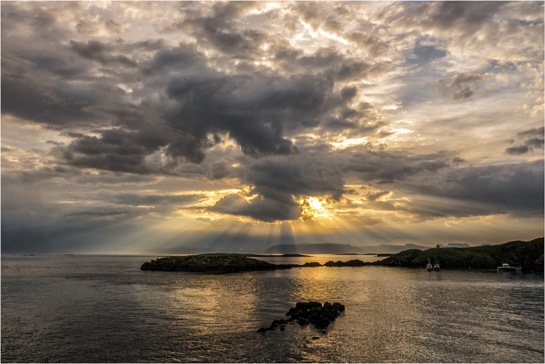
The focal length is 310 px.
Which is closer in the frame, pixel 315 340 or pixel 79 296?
pixel 315 340

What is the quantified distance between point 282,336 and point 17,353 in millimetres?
28978

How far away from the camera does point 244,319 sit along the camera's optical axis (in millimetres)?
46781

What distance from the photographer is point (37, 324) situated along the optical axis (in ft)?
146

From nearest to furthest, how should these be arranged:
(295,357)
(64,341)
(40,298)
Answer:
(295,357)
(64,341)
(40,298)

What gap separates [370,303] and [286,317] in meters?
21.4

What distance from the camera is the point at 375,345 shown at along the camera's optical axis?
115ft

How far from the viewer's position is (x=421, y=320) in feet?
152

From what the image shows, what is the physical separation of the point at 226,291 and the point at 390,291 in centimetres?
4061

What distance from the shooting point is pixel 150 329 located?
135 feet

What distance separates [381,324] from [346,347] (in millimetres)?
12184

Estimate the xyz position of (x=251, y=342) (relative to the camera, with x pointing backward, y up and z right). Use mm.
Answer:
(-35812, -18639, -2473)

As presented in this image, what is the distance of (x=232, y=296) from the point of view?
223 ft

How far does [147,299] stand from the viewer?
64.0 meters

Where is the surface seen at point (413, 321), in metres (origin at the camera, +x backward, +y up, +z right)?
(-45.66, -20.69, 20.85)

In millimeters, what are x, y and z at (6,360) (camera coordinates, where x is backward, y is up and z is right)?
(-31469, -18217, -27130)

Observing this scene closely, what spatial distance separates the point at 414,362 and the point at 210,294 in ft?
162

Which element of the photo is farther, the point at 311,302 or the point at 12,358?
the point at 311,302

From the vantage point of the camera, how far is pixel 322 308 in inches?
1982

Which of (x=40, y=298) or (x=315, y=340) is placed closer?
(x=315, y=340)

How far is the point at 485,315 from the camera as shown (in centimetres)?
4950

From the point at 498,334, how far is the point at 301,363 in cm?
2793

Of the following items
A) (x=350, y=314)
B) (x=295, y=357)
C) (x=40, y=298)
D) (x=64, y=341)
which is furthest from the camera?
(x=40, y=298)
